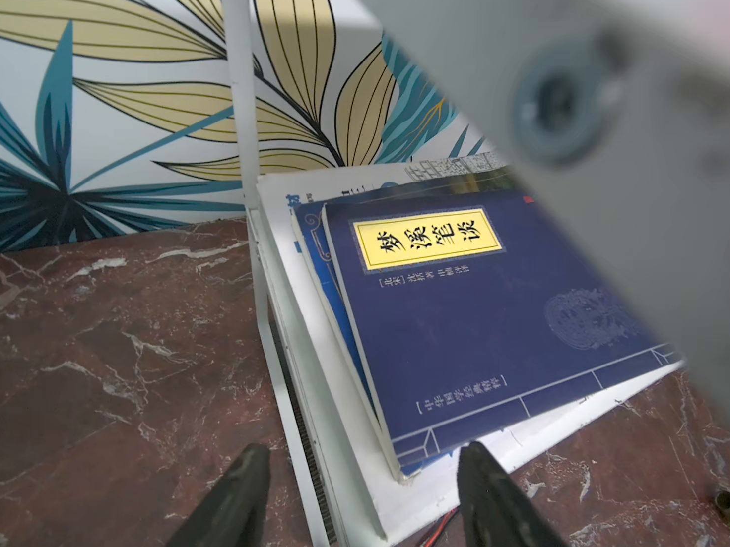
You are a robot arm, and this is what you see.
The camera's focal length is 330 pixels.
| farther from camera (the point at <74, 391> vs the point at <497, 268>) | point at <74, 391> |
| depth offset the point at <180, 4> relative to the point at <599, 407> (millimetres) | 89 |
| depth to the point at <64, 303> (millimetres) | 345 |
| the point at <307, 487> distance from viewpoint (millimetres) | 293 |
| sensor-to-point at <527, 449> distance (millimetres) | 171 |
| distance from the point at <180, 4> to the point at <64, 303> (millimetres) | 297 |
